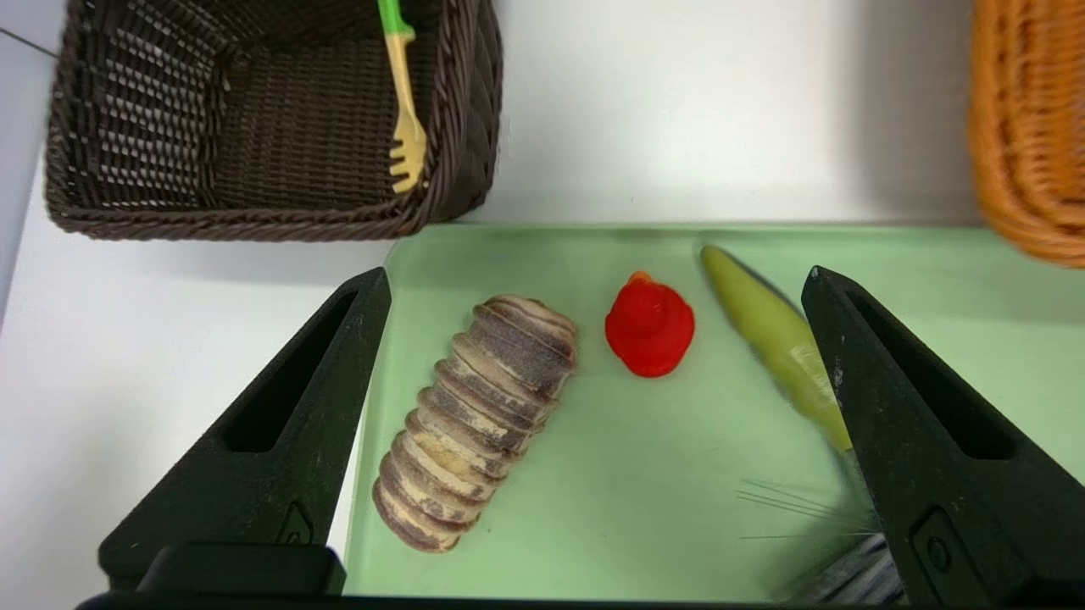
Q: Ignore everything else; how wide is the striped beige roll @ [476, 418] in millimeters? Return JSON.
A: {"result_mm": 67}
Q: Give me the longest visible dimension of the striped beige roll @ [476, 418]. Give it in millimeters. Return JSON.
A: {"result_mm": 150}
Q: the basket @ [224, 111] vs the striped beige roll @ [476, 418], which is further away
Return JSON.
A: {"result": "basket"}
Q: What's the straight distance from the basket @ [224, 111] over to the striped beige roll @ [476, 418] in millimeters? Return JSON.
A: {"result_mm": 337}
